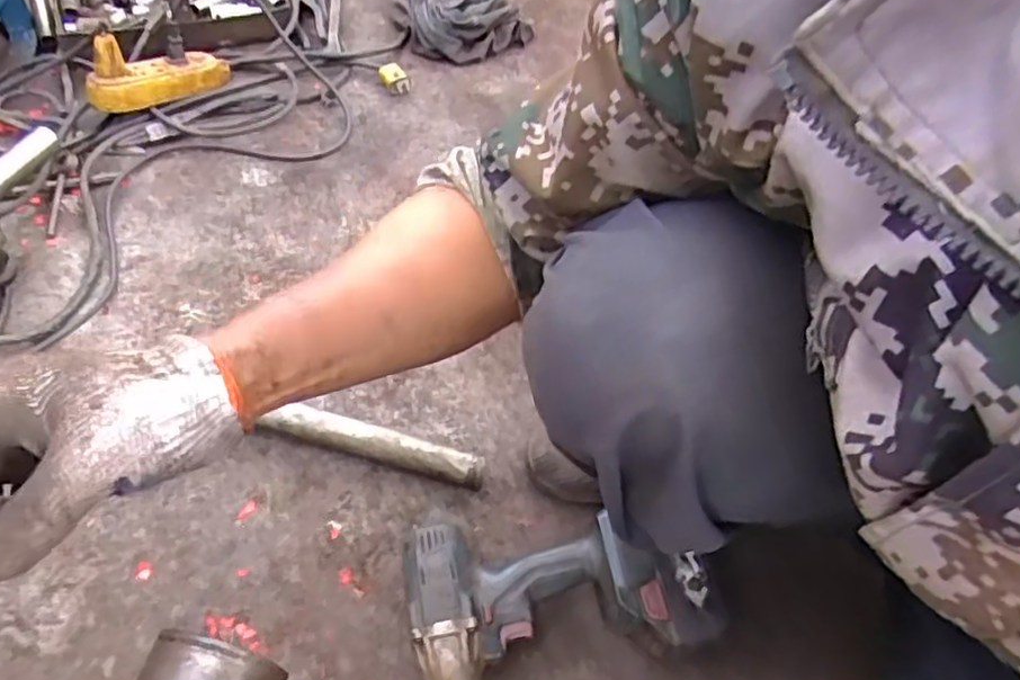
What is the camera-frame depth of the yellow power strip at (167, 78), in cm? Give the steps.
Edge pixels: (93, 51), (230, 78)
True size across the view ≈ 17.8 cm
Apparent size = √((230 − 93)² + (78 − 51)²) = 140 px
Focal length ≈ 730 px
Depth = focal length × true size / apparent size = 730 × 17.8 / 140 = 92.8 cm
